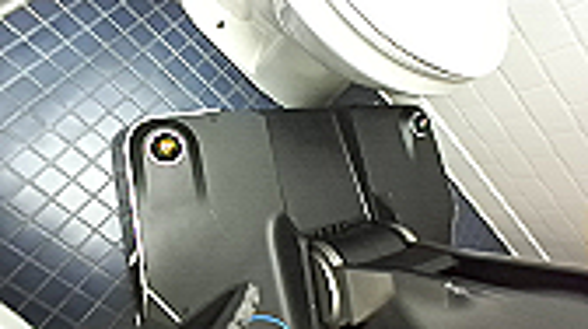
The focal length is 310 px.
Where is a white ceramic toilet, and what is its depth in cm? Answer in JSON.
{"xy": [411, 47], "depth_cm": 45.5}
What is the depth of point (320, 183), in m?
0.599
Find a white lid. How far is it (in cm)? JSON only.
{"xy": [449, 33], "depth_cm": 48.7}
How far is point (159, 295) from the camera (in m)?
0.415
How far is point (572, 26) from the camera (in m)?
0.735
